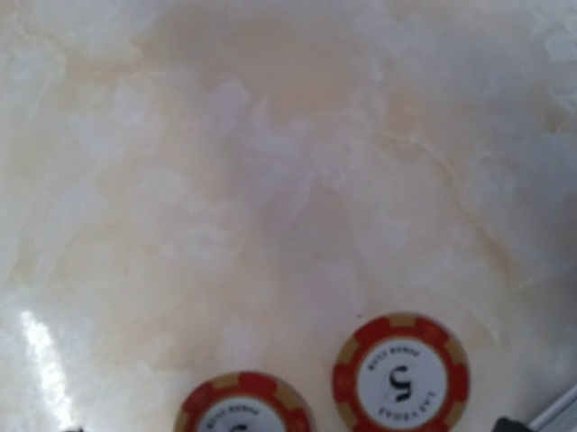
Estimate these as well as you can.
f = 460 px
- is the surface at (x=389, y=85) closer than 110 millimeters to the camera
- nope
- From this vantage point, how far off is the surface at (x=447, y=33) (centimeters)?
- approx. 16.0 centimeters
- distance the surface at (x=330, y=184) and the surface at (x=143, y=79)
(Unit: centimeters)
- approx. 7.7 centimeters
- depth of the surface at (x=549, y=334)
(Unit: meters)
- approx. 0.129 meters
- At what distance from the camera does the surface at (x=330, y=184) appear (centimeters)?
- approx. 14.5 centimeters
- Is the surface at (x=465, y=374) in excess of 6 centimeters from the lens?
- yep
